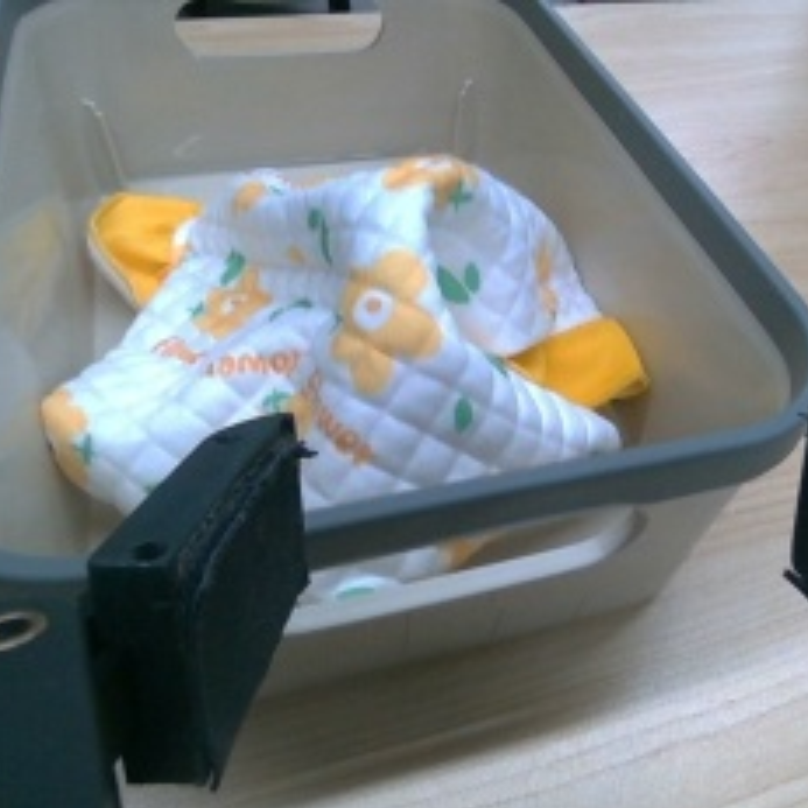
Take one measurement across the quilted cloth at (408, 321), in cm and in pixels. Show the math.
True span ≈ 16.4 cm
Opposite edges: (85, 368), (590, 296)
Span in pixels = √((590 - 85)² + (368 - 296)²) = 510 px
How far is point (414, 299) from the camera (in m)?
0.166
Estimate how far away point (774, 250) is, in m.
0.354
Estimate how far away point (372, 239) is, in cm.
17.1
